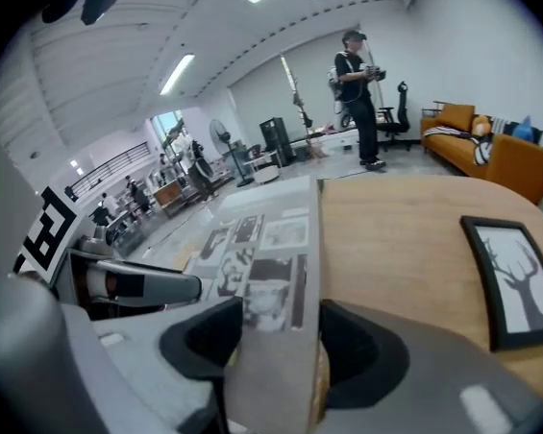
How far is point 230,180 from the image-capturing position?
14.751 ft

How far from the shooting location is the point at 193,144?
8.593ft

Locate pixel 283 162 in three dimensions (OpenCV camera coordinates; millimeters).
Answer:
(280, -1268, 3319)

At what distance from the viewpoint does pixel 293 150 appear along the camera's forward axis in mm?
3572

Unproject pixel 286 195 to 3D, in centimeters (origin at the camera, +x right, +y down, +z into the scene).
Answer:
(1.6, -2.3, 15.7)

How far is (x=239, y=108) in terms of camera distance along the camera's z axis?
3769 millimetres

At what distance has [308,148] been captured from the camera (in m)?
3.078

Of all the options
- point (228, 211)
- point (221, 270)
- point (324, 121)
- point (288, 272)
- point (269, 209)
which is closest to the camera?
point (288, 272)

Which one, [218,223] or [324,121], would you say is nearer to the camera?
[218,223]

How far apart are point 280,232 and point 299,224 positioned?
0.062 feet

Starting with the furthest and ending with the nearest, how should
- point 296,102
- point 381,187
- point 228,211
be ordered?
point 296,102 > point 381,187 > point 228,211

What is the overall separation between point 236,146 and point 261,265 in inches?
183.65

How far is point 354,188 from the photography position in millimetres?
346

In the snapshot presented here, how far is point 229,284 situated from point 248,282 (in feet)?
0.060

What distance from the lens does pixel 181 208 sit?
377.6 cm

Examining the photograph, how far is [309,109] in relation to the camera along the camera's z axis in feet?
9.872

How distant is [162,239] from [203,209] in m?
0.950

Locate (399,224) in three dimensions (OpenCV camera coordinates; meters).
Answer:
(0.222, 0.008, 0.203)

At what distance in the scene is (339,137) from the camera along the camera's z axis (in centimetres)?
273.7

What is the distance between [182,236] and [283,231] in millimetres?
2392

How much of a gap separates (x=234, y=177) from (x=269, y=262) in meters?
4.667

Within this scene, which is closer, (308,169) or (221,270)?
(221,270)

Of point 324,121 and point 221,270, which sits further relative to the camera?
point 324,121
